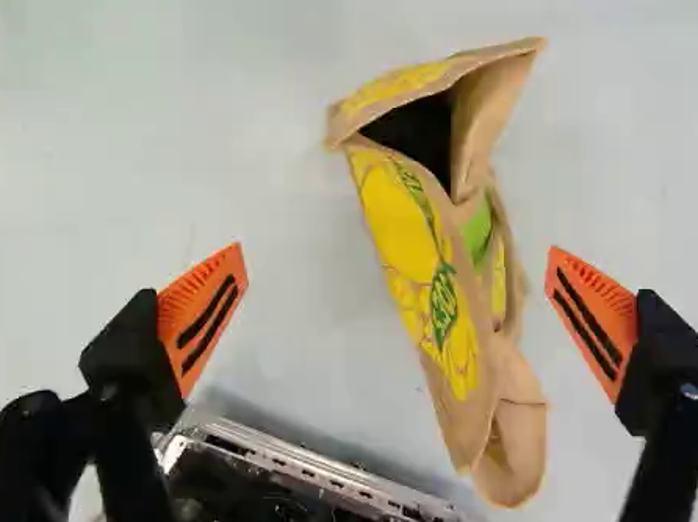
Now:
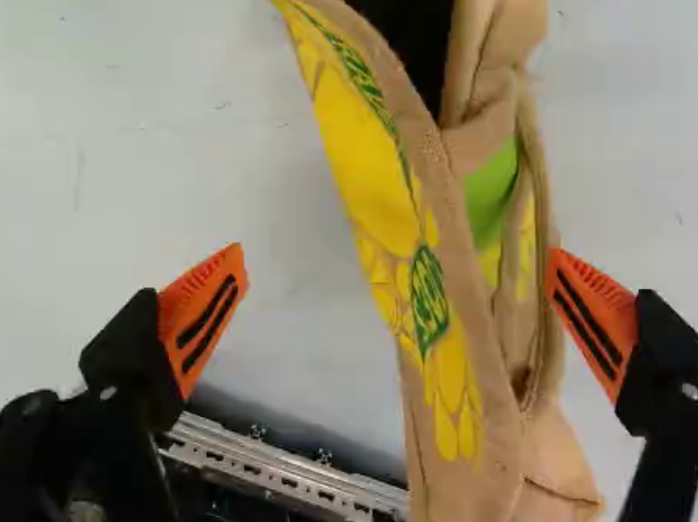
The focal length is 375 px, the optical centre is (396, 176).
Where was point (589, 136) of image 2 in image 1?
[537, 205]
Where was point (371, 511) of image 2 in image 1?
[402, 507]
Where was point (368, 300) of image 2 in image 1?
[394, 329]
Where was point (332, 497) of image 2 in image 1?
[370, 496]
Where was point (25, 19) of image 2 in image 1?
[168, 139]
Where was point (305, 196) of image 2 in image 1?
[350, 252]
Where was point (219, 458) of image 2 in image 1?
[283, 464]
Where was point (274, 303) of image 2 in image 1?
[324, 336]
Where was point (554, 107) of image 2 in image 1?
[513, 187]
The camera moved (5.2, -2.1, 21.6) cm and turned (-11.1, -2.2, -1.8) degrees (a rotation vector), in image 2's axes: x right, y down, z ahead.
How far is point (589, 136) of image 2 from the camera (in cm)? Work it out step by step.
Same point in image 1: (537, 205)
Lens distortion: small
Corrected for the turn = (537, 205) rotated by (11.1, 2.2, 1.8) degrees = (554, 137)
Shift in x = 554 - 589 = -35 px
Pixels from centre = 554 - 396 = 158 px
Depth = (focal length * move right - pixels from centre * move ahead) / shift = (375 * 5.2 - 158 * 21.6) / (-35) = (1950 - 3412.8) / (-35) = -1462.8 / (-35) = 41.8 cm
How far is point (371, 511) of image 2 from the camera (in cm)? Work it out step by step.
Same point in image 1: (402, 507)
Lens distortion: small
Corrected for the turn = (402, 507) rotated by (11.1, 2.2, 1.8) degrees = (407, 396)
Shift in y = 396 - 511 = -115 px
Pixels from centre = 396 - 176 = 220 px
Depth = (focal length * move down - pixels from centre * move ahead) / shift = (375 * (-2.1) - 220 * 21.6) / (-115) = (-787.5 - 4752) / (-115) = -5539.5 / (-115) = 48.2 cm
